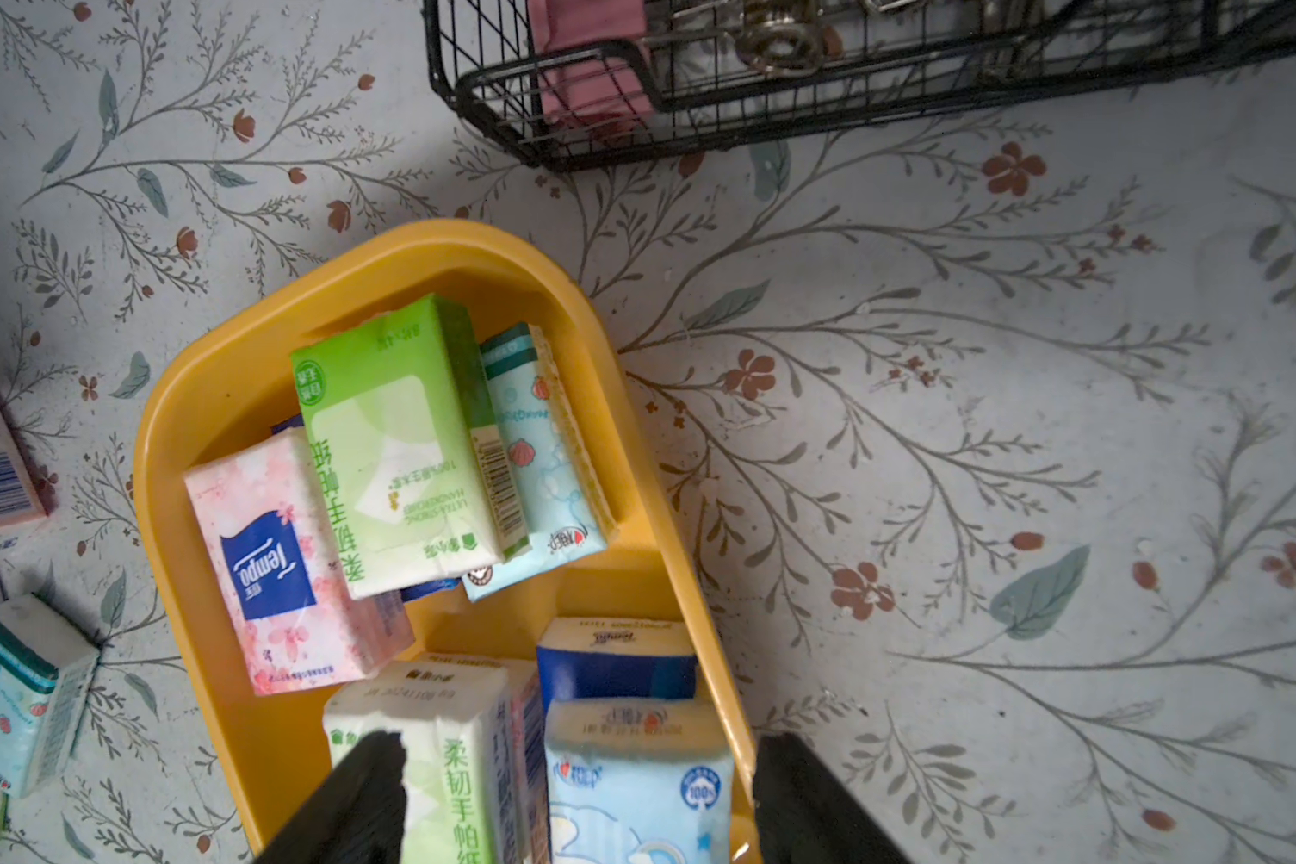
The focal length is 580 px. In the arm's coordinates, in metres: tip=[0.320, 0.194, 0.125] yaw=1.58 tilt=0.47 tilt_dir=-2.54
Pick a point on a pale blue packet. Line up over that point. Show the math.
Pale blue packet: pixel (637, 756)
Where the gripper would land: (680, 552)
Offset right in the image: about -0.003 m
Offset up in the image: about -0.038 m
Image right, in the arm's axes = (cos(yaw), sin(yaw)) = (cos(1.58), sin(1.58)) = (-0.009, 1.000)
Image up, in the arm's axes = (-sin(yaw), cos(yaw)) = (-1.000, -0.009)
Move = offset right * image right + offset up * image up = -0.003 * (-0.009, 1.000) + (-0.038) * (-1.000, -0.009) = (0.038, -0.003) m
New position = tip + move = (0.320, 0.194) + (0.038, -0.003) = (0.358, 0.191) m
Distance to move = sqrt(0.038^2 + (-0.003)^2) = 0.038 m
Lined up already (within 0.02 m)? 0.038 >= 0.02, so no
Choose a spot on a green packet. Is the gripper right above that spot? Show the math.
Green packet: pixel (390, 383)
Where the gripper would land: (680, 552)
Offset right in the image: about -0.075 m
Offset up in the image: about 0.057 m
Image right, in the arm's axes = (cos(yaw), sin(yaw)) = (cos(1.58), sin(1.58)) = (-0.009, 1.000)
Image up, in the arm's axes = (-sin(yaw), cos(yaw)) = (-1.000, -0.009)
Move = offset right * image right + offset up * image up = -0.075 * (-0.009, 1.000) + 0.057 * (-1.000, -0.009) = (-0.056, -0.076) m
New position = tip + move = (0.320, 0.194) + (-0.056, -0.076) = (0.264, 0.118) m
Distance to move = sqrt((-0.056)^2 + (-0.076)^2) = 0.094 m
Lined up (within 0.02 m)? 0.094 >= 0.02, so no
